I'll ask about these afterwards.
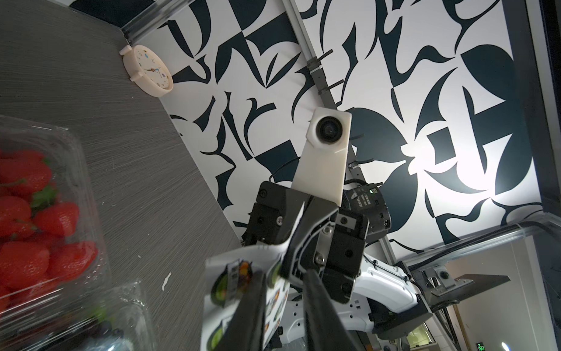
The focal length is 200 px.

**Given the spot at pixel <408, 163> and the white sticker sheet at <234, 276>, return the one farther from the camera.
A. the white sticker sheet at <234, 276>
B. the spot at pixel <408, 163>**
B.

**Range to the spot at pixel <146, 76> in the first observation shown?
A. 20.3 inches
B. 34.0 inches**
A.

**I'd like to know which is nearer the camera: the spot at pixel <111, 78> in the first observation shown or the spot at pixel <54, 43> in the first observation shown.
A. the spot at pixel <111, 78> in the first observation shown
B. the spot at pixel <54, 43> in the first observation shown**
B.

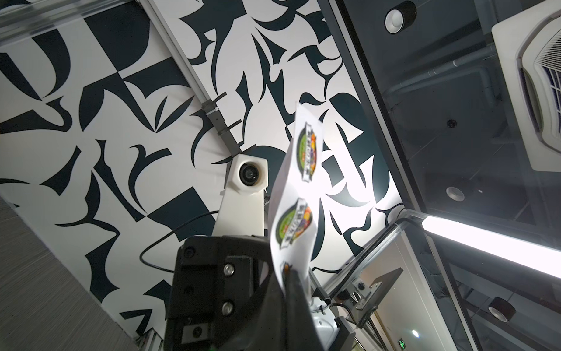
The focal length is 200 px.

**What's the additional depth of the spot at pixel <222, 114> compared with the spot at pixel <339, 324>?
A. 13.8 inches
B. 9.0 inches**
B.

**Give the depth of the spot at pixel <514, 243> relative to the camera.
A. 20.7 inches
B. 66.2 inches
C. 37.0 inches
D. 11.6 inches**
A.

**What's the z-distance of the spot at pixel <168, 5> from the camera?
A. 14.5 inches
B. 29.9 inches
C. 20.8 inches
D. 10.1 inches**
C.

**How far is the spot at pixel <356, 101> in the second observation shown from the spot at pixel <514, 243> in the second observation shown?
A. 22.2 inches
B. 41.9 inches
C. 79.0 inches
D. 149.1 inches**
A.

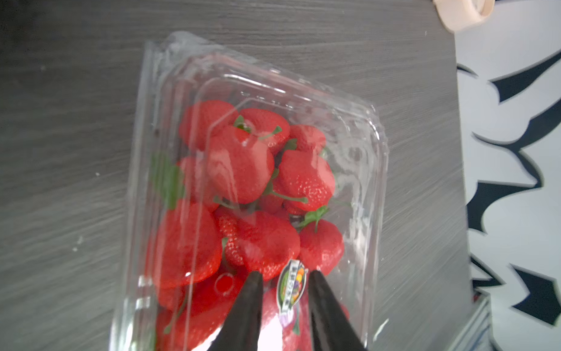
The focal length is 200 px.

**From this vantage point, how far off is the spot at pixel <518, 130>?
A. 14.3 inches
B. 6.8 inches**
A.

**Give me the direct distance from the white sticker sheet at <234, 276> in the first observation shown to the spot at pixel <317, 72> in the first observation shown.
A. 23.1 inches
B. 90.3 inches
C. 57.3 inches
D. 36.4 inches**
A.

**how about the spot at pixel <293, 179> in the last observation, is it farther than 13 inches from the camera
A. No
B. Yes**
A.

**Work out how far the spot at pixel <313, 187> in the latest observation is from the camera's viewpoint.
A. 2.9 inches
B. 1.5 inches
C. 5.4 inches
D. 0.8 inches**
C.

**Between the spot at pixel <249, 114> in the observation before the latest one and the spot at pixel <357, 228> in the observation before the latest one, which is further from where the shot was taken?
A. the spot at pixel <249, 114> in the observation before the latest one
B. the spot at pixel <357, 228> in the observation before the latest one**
B.

